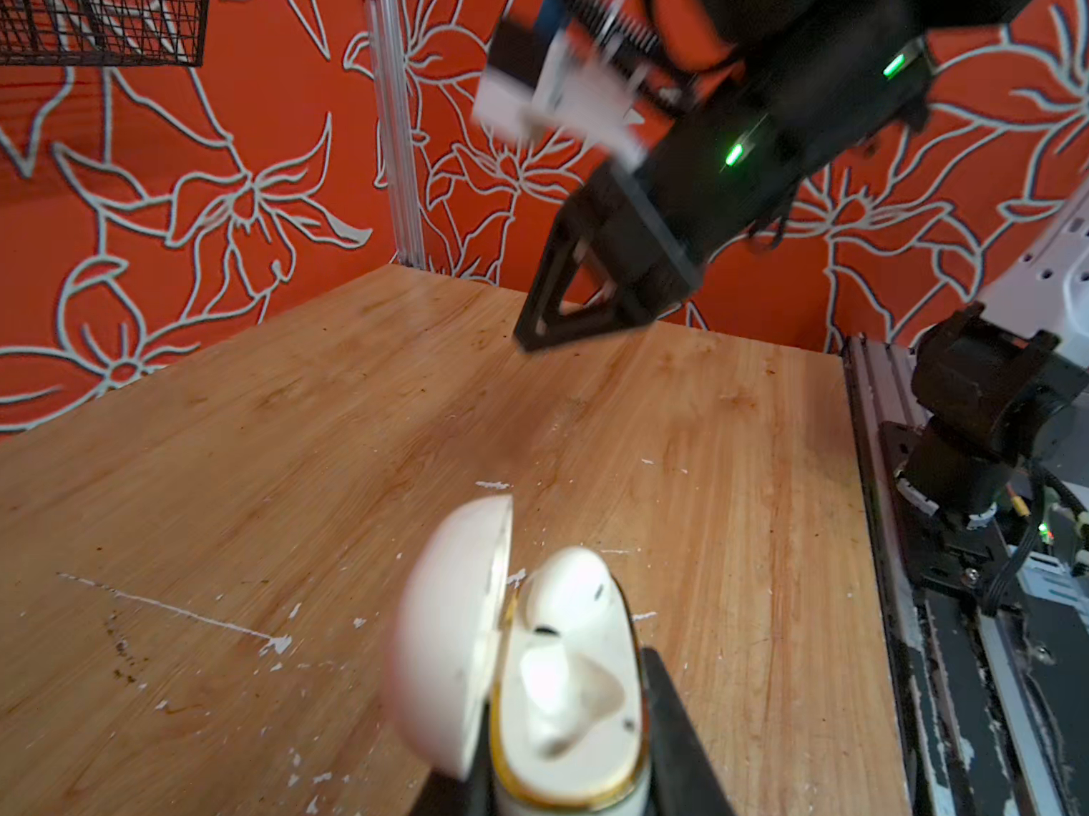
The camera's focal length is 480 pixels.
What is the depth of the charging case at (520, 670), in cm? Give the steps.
Actual span ~ 3.6 cm
Edge pixels: (386, 670), (640, 670)
Span in pixels = 640 - 386 = 254 px
Depth = focal length * actual span / span in pixels = 480 * 3.6 / 254 = 6.8 cm
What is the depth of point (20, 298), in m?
0.426
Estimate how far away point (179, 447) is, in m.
0.423
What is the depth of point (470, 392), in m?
0.513
